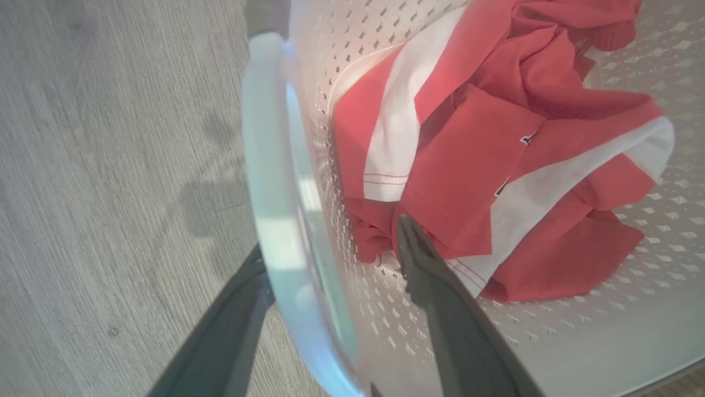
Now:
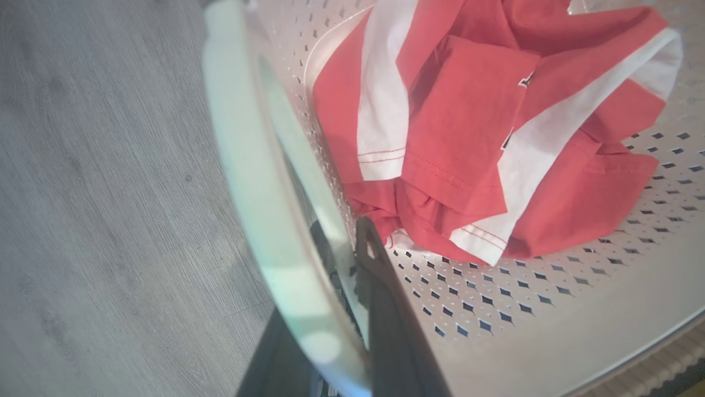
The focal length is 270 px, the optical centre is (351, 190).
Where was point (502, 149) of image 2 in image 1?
moved
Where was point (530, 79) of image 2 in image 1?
moved
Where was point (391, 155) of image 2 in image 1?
moved
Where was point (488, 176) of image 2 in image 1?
moved
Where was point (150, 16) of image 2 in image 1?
[62, 54]
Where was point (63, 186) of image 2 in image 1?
out of view
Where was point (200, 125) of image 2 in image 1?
[138, 253]
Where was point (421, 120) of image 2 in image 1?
moved
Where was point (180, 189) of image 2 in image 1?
[98, 346]
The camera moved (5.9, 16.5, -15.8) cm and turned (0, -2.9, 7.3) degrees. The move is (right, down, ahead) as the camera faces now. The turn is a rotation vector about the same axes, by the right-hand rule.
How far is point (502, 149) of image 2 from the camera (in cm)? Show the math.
In image 1: it moved, so can't triangulate
Depth ≈ 13.9 cm
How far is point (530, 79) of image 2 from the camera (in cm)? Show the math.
In image 1: it moved, so can't triangulate
Depth ≈ 13.1 cm
